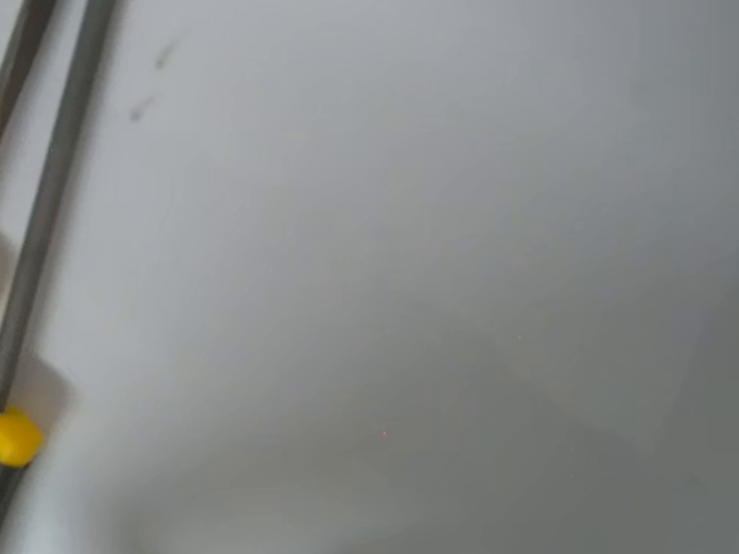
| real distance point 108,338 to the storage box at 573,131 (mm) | 70 |
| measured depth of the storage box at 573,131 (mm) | 116 |
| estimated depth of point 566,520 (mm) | 118 |
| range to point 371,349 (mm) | 114 |
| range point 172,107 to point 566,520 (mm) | 79 |
